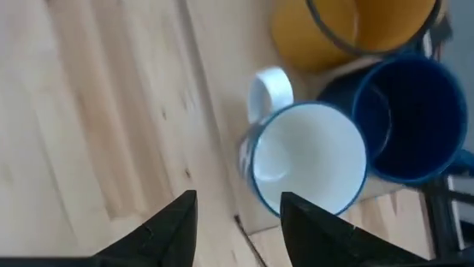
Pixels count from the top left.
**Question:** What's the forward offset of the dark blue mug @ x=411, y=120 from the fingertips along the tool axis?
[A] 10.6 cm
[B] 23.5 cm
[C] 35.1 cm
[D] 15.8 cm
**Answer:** [D]

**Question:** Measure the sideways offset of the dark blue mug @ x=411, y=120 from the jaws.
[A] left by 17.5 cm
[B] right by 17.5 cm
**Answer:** [B]

